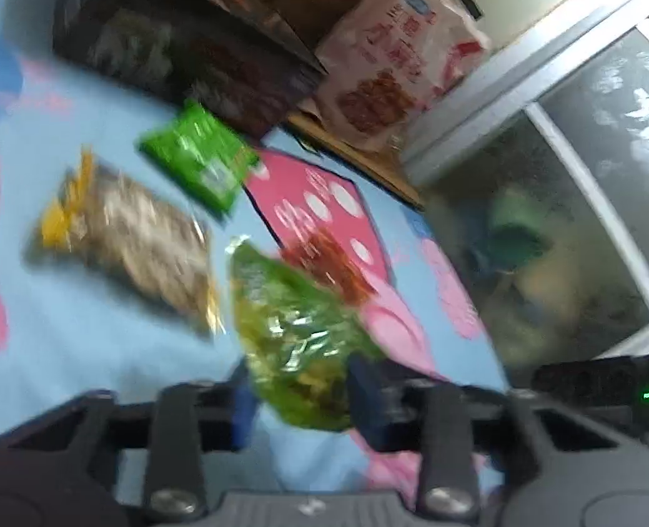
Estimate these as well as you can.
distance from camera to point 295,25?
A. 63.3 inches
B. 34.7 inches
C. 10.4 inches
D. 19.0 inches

D

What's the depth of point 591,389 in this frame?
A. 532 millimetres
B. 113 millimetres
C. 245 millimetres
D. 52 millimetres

C

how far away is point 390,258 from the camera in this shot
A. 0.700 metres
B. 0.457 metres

B

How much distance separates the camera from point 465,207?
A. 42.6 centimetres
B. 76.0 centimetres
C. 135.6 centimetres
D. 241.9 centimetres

B

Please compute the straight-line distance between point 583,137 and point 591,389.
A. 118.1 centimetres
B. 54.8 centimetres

B

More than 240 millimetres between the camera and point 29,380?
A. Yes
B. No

B

